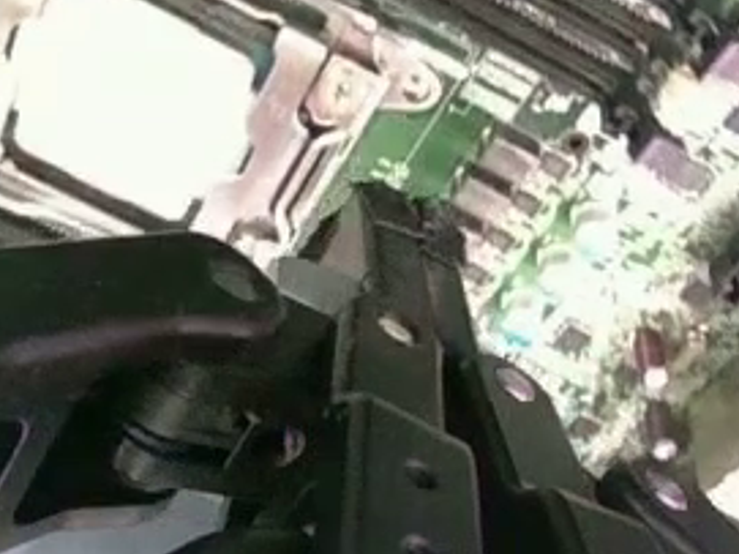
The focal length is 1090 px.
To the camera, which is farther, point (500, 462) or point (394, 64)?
point (394, 64)

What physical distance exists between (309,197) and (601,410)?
8.5 centimetres

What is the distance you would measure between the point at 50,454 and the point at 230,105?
116mm

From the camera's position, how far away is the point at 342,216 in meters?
0.15

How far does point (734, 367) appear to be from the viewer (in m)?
0.23

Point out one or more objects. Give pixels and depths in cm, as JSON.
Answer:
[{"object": "cpu", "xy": [126, 99], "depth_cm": 20.6}]

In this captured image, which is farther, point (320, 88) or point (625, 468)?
point (320, 88)

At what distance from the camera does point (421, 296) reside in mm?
133

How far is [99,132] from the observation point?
0.21m

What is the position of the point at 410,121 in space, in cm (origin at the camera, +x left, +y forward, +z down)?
(-0.8, 21.0, -3.0)

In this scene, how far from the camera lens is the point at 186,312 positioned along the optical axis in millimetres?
102

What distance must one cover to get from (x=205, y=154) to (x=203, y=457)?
4.48 inches

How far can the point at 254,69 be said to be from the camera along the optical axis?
201 mm

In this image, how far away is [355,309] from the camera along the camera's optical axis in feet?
0.39

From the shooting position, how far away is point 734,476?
216 millimetres

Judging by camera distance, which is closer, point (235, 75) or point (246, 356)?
point (246, 356)

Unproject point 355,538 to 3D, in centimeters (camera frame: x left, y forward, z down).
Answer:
(0.1, 7.9, 1.9)

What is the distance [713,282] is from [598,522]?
0.14 meters
